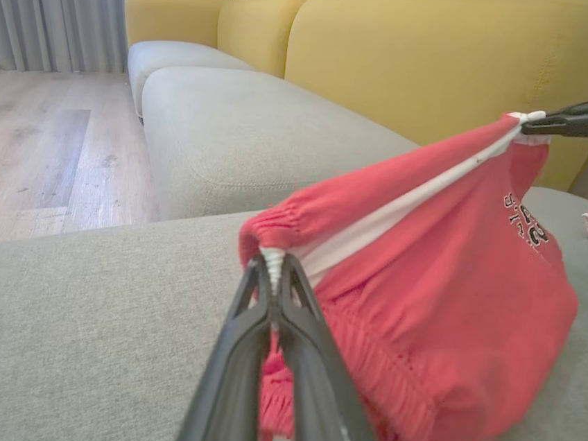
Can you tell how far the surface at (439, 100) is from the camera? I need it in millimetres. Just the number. 798
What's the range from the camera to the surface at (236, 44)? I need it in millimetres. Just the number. 2015
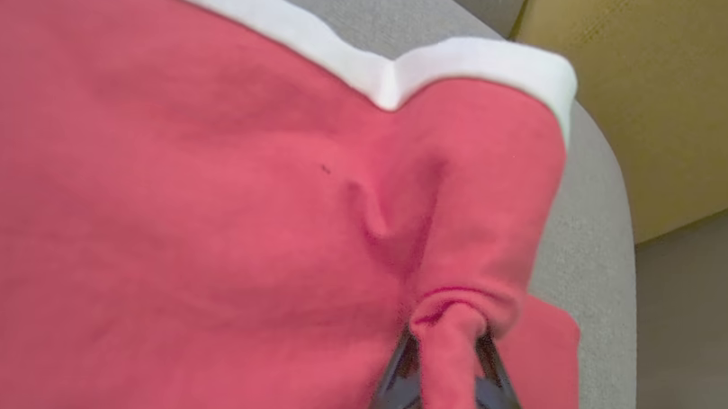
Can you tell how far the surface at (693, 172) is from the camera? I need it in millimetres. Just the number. 413
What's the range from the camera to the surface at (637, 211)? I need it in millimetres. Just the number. 477
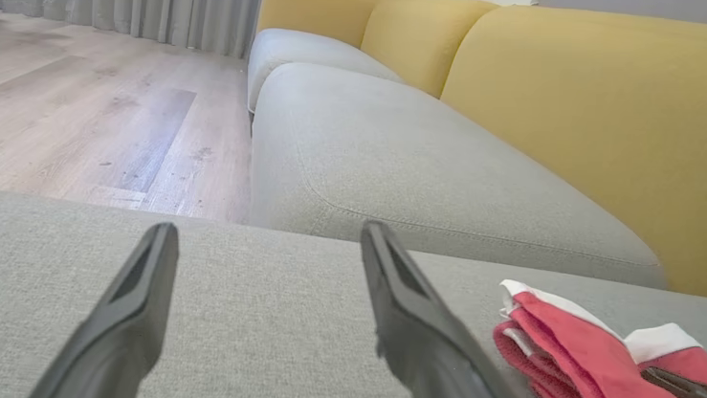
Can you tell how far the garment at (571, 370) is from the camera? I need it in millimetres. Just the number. 242
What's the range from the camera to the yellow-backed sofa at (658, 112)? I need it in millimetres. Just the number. 869
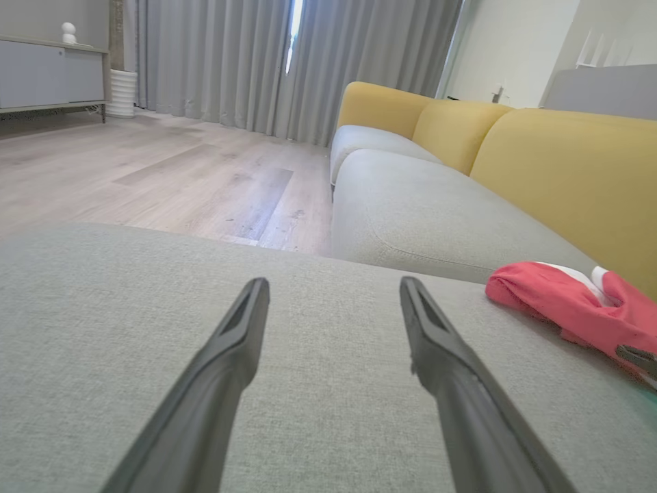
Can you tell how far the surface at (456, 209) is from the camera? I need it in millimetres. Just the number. 770
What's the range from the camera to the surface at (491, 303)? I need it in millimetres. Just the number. 371
